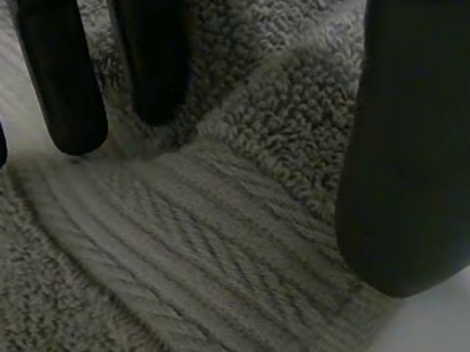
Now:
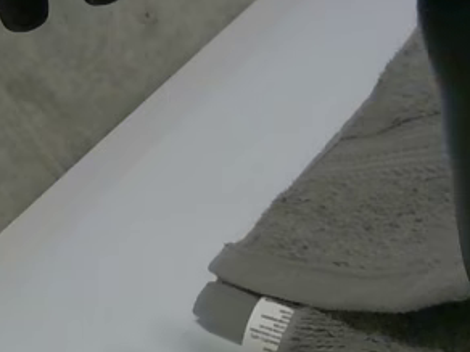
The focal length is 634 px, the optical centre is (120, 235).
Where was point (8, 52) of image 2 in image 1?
out of view
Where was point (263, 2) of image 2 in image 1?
out of view
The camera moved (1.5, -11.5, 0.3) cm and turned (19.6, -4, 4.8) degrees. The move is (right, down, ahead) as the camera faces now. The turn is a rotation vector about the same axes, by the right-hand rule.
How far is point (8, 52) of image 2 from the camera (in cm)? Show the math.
Match in image 1: out of view, so can't triangulate
Depth by eye ~ 71.7 cm
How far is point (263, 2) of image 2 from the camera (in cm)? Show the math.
Match in image 1: out of view, so can't triangulate
Depth by eye ~ 80.7 cm
